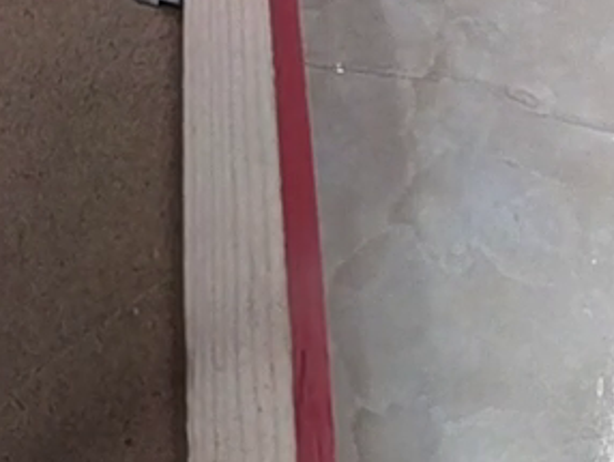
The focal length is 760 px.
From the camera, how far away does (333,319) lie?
0.630ft

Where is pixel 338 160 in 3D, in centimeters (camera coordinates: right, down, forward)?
(0.9, -2.0, 20.9)

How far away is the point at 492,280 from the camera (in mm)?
191

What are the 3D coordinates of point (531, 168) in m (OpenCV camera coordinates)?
(0.062, -0.017, 0.202)

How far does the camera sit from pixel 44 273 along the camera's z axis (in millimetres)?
135

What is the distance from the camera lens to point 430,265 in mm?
195

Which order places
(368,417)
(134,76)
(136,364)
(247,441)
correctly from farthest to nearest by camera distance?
(368,417) → (134,76) → (136,364) → (247,441)

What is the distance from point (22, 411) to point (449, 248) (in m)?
0.12

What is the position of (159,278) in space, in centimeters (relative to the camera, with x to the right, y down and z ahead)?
(-2.5, 0.8, 12.6)

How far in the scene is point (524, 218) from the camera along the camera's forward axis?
0.646 feet

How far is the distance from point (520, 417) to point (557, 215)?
55 millimetres

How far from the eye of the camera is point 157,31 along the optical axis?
0.15 m

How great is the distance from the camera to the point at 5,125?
15.4 cm

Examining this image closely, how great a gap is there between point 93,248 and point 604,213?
0.13 m

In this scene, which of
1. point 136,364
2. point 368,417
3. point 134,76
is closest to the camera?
point 136,364

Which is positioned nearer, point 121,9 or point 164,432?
point 164,432

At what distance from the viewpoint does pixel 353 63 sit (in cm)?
22.1

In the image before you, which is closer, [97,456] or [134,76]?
[97,456]

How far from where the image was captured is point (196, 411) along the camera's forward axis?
0.342 feet

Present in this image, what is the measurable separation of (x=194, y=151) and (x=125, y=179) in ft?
0.07

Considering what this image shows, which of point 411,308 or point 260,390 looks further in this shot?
point 411,308

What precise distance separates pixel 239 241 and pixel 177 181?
0.03 metres

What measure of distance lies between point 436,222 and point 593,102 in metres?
0.06
